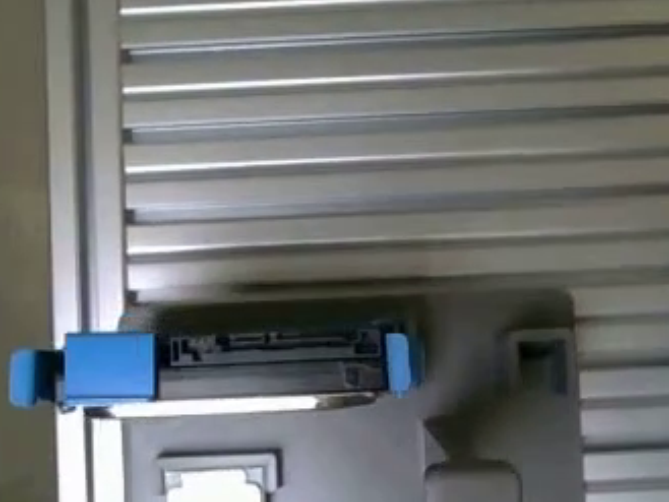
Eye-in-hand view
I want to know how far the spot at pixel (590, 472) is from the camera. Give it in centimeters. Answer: 37 cm
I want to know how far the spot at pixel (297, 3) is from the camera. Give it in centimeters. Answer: 41 cm
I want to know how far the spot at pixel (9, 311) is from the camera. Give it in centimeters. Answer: 126 cm
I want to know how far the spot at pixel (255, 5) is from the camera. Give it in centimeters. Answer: 41 cm
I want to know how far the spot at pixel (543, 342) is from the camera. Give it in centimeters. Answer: 34 cm
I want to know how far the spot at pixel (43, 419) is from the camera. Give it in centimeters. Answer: 123 cm
